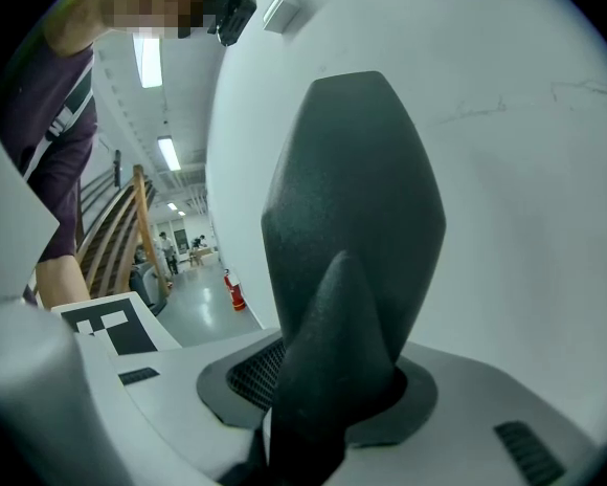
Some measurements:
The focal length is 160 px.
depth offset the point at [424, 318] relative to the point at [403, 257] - 11.0cm
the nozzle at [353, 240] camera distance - 3.5cm
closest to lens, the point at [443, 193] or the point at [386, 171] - the point at [386, 171]
